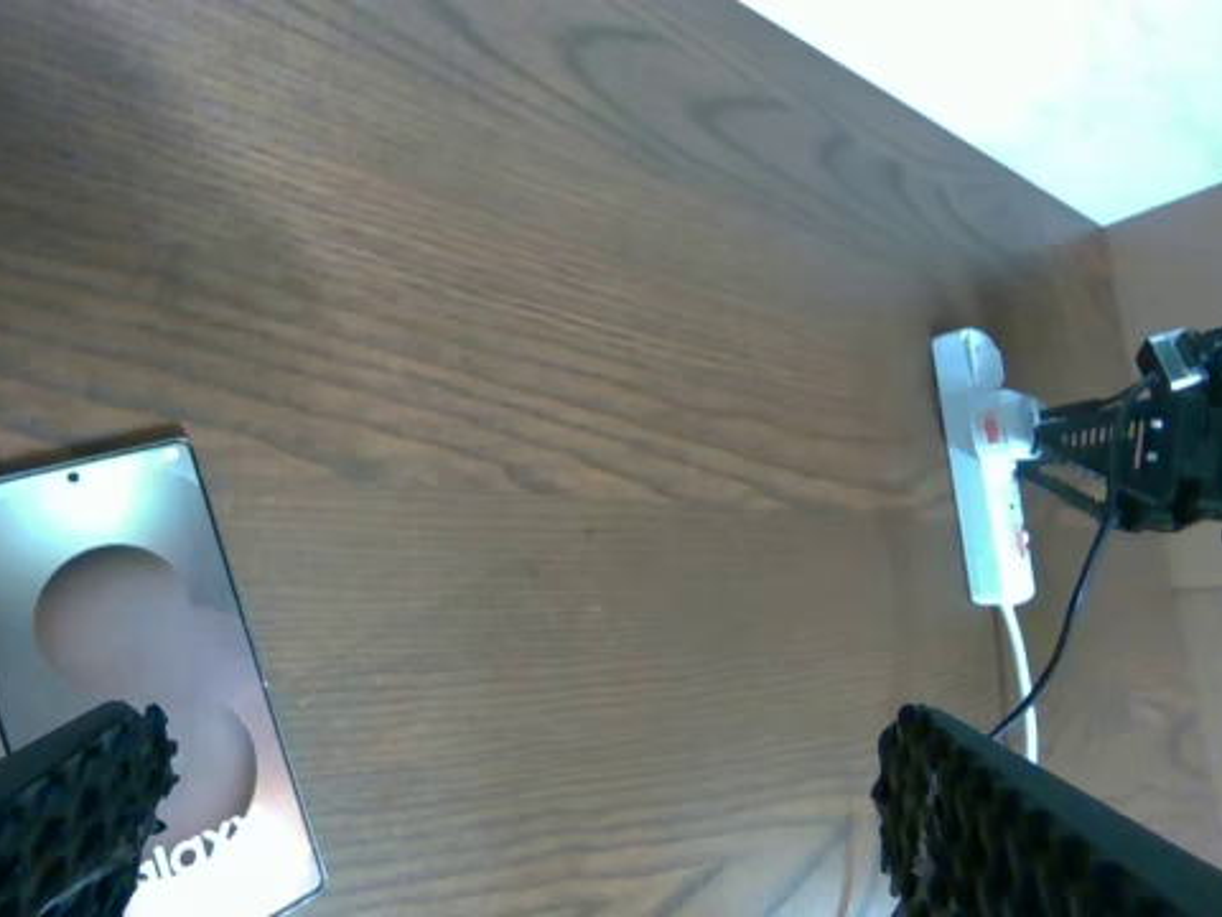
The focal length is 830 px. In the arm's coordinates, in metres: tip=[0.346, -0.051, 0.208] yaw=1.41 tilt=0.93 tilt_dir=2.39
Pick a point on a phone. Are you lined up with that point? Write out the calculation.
Phone: pixel (80, 538)
Going straight down, the gripper lands at: (115, 709)
Offset right in the image ≈ -0.019 m
Offset up in the image ≈ 0.052 m
Image right, in the arm's axes = (cos(yaw), sin(yaw)) = (cos(1.41), sin(1.41)) = (0.160, 0.987)
Image up, in the arm's axes = (-sin(yaw), cos(yaw)) = (-0.987, 0.160)
Move = offset right × image right + offset up × image up = -0.019 × (0.160, 0.987) + 0.052 × (-0.987, 0.160) = (-0.054, -0.010) m
Target = tip + move = (0.346, -0.051) + (-0.054, -0.010) = (0.292, -0.061) m
Distance to move = √((-0.054)² + (-0.010)²) = 0.055 m
Lined up (within 0.02 m)? 0.055 ≥ 0.02, so no
